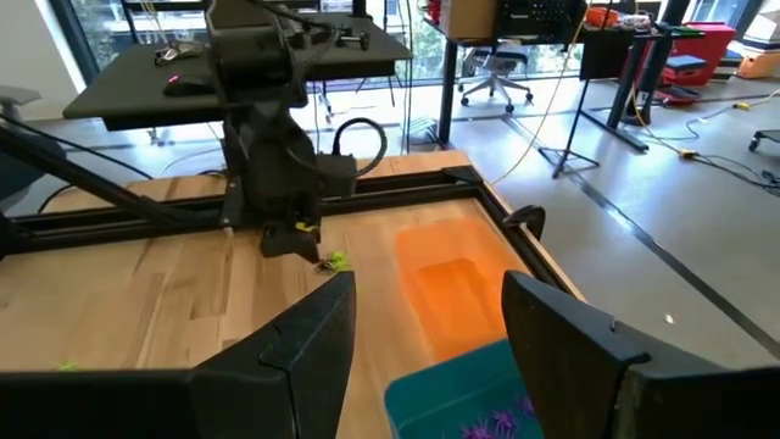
To reach the teal bin seen at column 445, row 400, how far do I go left or right, up or down, forward or back?
Answer: 36 mm to the right, 248 mm down and 204 mm forward
